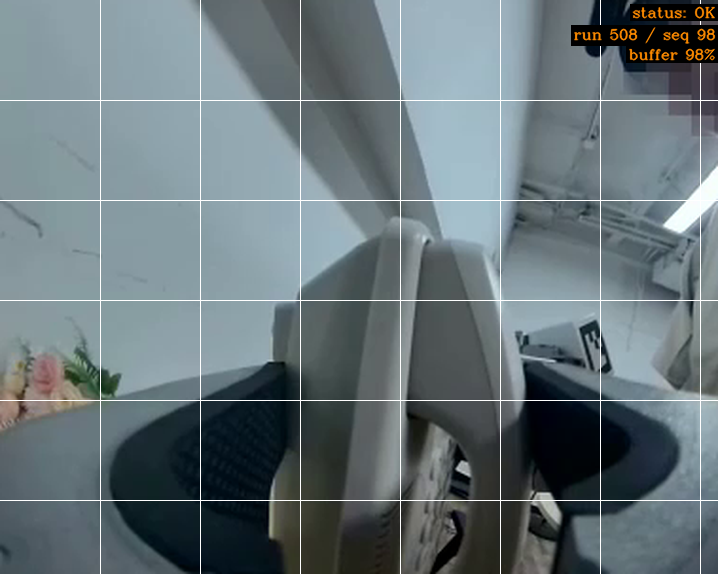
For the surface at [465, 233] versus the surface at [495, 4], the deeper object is the surface at [465, 233].
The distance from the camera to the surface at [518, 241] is 315cm.
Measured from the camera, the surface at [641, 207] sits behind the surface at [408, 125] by 137cm.
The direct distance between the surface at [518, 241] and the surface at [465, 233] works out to 247cm.
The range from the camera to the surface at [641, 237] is 209cm.
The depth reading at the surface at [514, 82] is 101cm.
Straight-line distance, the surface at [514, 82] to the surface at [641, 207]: 224cm.
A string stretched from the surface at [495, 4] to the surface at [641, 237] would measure 302cm.
